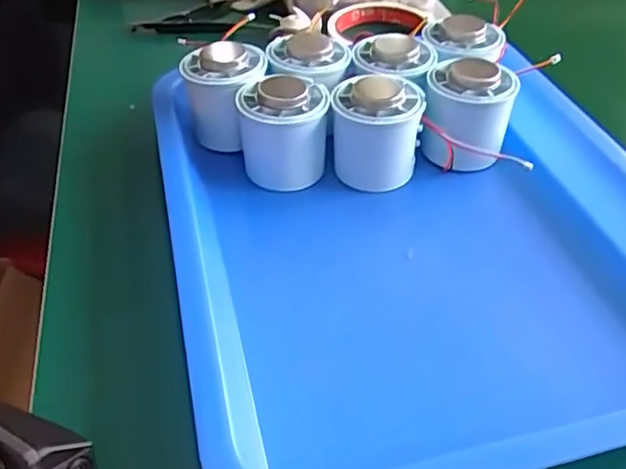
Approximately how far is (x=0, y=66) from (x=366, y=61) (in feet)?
1.71

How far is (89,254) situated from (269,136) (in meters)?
0.21

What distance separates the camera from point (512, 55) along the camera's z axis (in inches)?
16.86

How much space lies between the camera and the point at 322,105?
35.3 centimetres

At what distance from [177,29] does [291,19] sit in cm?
10.1

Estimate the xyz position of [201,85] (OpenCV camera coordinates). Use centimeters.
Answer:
(-6.9, -9.3, 38.3)

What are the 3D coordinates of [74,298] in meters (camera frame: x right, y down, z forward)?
(-0.196, 0.052, 0.505)

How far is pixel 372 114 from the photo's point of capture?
13.74 inches

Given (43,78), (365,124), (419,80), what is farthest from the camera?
(43,78)

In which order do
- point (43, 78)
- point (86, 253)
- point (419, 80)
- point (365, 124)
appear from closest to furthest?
1. point (365, 124)
2. point (419, 80)
3. point (86, 253)
4. point (43, 78)

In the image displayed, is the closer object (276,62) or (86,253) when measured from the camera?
(276,62)

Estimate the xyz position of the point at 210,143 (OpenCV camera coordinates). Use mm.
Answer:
(-68, -60, 406)

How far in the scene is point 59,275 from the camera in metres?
0.51

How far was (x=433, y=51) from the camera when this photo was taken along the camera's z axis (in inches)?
15.80

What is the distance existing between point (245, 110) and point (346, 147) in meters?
0.06

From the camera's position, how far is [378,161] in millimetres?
366

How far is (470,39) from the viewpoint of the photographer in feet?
1.34

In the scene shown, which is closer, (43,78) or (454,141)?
(454,141)

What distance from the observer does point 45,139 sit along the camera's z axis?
788mm

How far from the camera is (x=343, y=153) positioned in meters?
0.37

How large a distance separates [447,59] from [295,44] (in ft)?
0.32

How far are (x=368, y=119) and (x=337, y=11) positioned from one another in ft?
0.75

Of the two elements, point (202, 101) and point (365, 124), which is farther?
point (202, 101)
